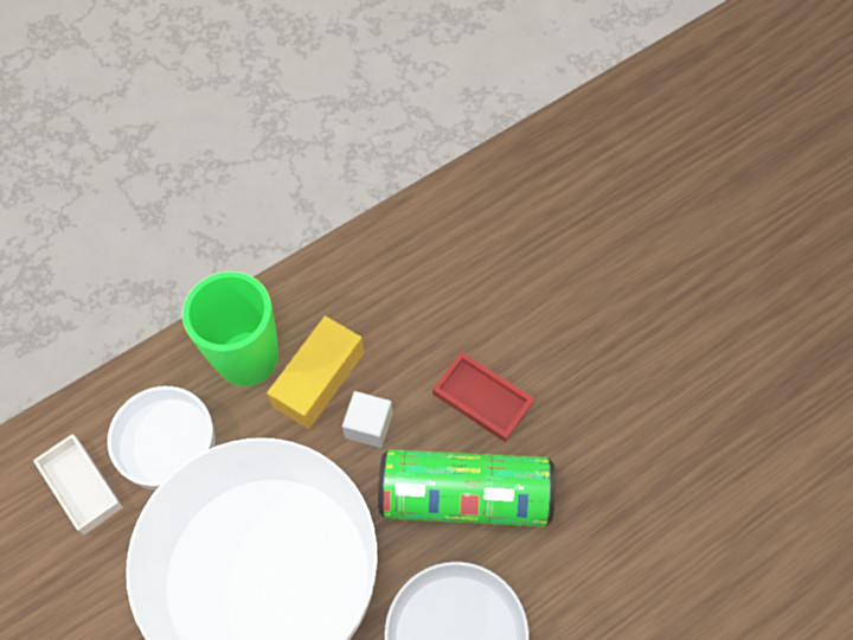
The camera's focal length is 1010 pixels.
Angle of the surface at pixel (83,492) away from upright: 90 deg
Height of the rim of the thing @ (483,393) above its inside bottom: 0.8 centimetres
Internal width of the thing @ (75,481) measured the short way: 3.3 centimetres
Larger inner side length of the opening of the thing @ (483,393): 6.6 centimetres
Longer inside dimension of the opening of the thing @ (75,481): 6.8 centimetres
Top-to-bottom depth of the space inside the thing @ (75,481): 1.4 centimetres
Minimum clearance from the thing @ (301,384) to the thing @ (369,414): 2.1 centimetres
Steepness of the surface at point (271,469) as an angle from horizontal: 79 deg
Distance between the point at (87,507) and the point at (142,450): 6.1 centimetres
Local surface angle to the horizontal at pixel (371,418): 0 deg
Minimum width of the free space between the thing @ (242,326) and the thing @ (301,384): 1.5 centimetres
